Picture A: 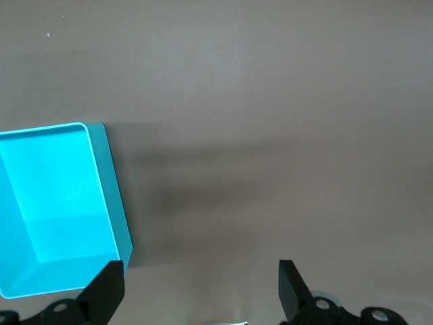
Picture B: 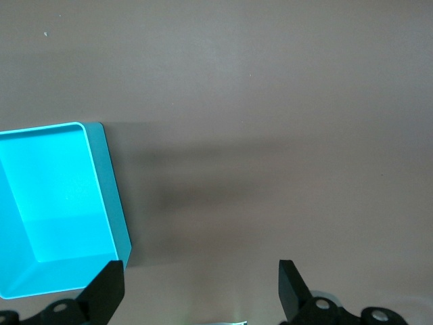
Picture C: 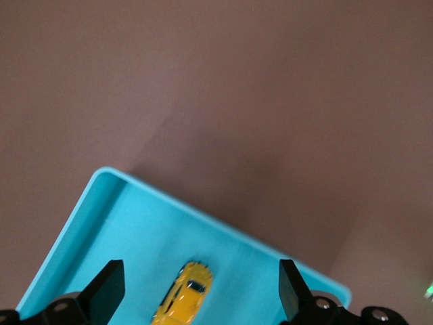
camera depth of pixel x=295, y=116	0.386 metres
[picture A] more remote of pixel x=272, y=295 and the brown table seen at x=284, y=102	pixel x=272, y=295
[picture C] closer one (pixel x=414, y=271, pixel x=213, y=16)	pixel x=213, y=16
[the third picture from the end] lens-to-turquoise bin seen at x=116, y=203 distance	0.538 metres
